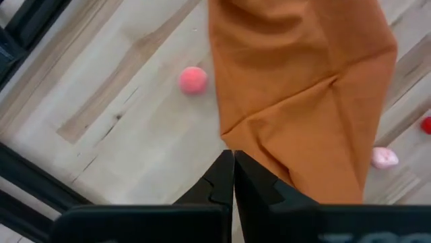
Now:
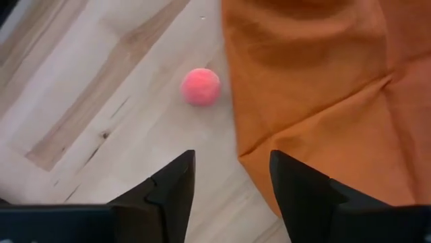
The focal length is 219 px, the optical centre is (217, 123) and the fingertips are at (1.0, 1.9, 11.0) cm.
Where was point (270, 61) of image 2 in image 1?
[244, 62]
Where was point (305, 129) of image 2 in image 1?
[270, 114]
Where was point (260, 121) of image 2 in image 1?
[237, 107]
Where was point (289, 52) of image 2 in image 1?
[258, 57]
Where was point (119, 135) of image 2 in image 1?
[129, 116]
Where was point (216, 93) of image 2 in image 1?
[204, 85]
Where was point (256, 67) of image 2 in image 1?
[234, 67]
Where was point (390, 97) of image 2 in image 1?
[335, 92]
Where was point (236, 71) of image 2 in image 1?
[219, 69]
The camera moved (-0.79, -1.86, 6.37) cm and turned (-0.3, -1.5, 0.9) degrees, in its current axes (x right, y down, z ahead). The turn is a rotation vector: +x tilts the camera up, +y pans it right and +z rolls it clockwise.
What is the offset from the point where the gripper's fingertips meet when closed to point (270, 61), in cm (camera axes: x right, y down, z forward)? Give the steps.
In image 1: (244, 62)
Lens distortion: small
Corrected for the turn = (244, 62) rotated by (0.3, 1.5, -0.9) degrees = (249, 60)
Shift in x = 249 - 270 = -21 px
Pixels from centre = 249 - 217 = 32 px
Depth = (focal length * move right - pixels from centre * move ahead) / shift = (219 * (-0.79) - 32 * 6.37) / (-21) = (-173.01 - 203.84) / (-21) = -376.85 / (-21) = 17.9 cm
Right of the camera = (x - centre x) * depth / focal length = (270 - 217) * 17.9 / 219 = 4.3 cm
Down from the camera = (y - centre y) * depth / focal length = (61 - 123) * 17.9 / 219 = -5.1 cm
From the fingertips = (right, down, depth) - fingertips = (4.3, -5.1, 17.9) - (1.0, 1.9, 11.0) = (3.3, -7.0, 6.9) cm
Is that point where the fingertips would close? no
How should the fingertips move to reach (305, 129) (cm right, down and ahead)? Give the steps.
In image 1: (270, 114)
Lens distortion: small
Corrected for the turn = (270, 114) rotated by (0.3, 1.5, -0.9) degrees = (276, 112)
Shift in x = 276 - 305 = -29 px
Pixels from centre = 276 - 217 = 59 px
Depth = (focal length * move right - pixels from centre * move ahead) / shift = (219 * (-0.79) - 59 * 6.37) / (-29) = (-173.01 - 375.83) / (-29) = -548.84 / (-29) = 18.9 cm
Right of the camera = (x - centre x) * depth / focal length = (305 - 217) * 18.9 / 219 = 7.6 cm
Down from the camera = (y - centre y) * depth / focal length = (129 - 123) * 18.9 / 219 = 0.5 cm
From the fingertips = (right, down, depth) - fingertips = (7.6, 0.5, 18.9) - (1.0, 1.9, 11.0) = (6.6, -1.4, 7.9) cm
Is that point where the fingertips would close? no
